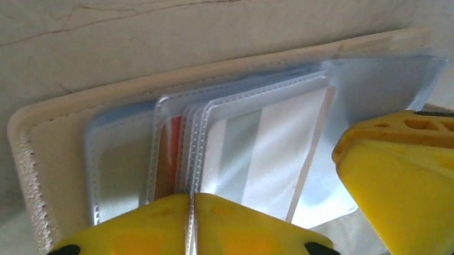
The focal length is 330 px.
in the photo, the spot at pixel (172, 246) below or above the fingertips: Below.
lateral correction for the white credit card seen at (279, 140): Right.
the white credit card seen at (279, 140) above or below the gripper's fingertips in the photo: Above.
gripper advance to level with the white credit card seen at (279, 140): 0.020 m.
